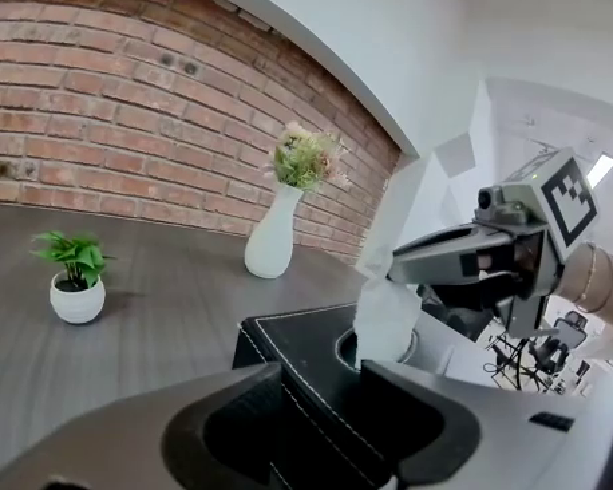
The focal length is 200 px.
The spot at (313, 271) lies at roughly 61 cm from the camera.
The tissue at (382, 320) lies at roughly 16 cm from the camera.
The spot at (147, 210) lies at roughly 50 cm from the camera.
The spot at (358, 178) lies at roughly 97 cm from the camera.
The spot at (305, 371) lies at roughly 10 cm from the camera.
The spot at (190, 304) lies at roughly 26 cm from the camera.
